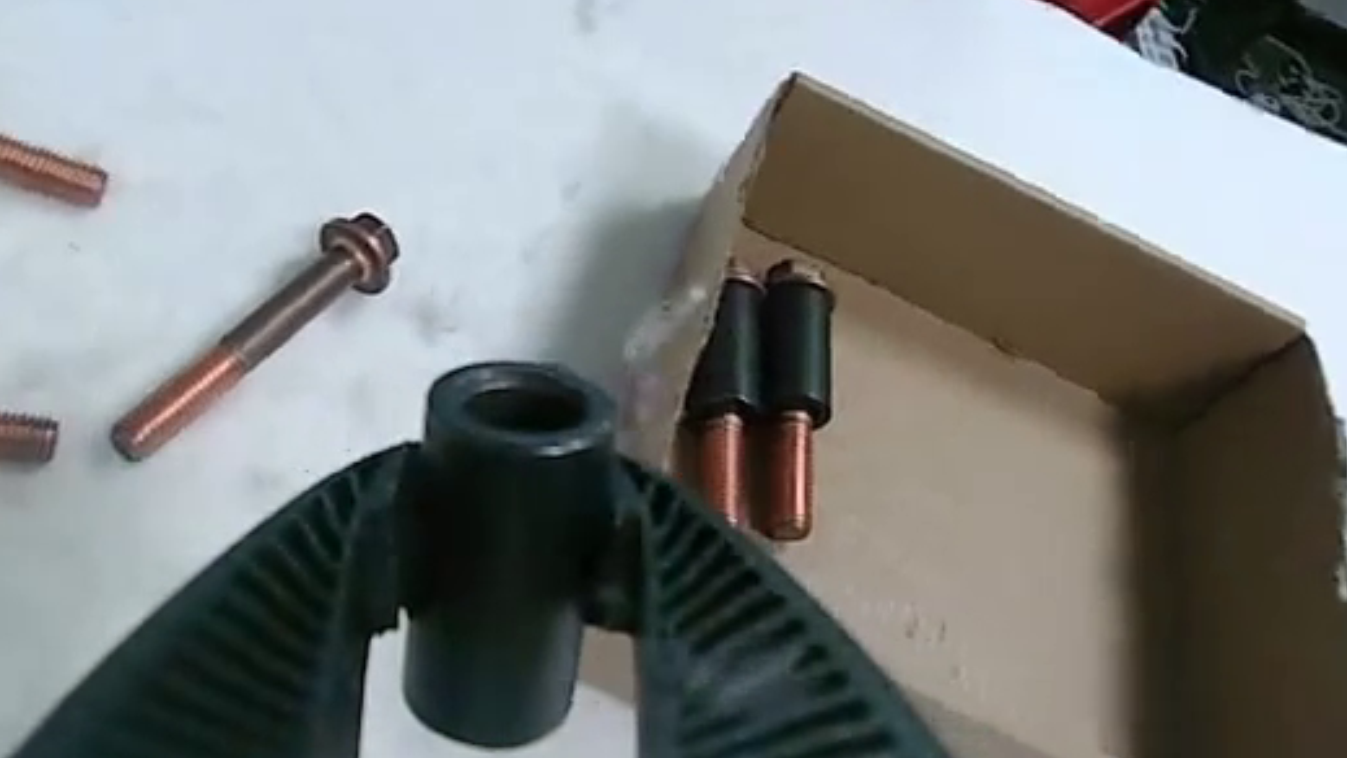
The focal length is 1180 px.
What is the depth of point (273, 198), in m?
0.28
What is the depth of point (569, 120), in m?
0.32
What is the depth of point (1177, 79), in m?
0.43
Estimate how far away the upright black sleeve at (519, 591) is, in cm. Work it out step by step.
Real size ≈ 4.1 cm
Endpoints: (519, 362), (519, 746)
Apparent size = 746 - 362 = 384 px
Distance = focal length * real size / apparent size = 1180 * 4.1 / 384 = 12.6 cm
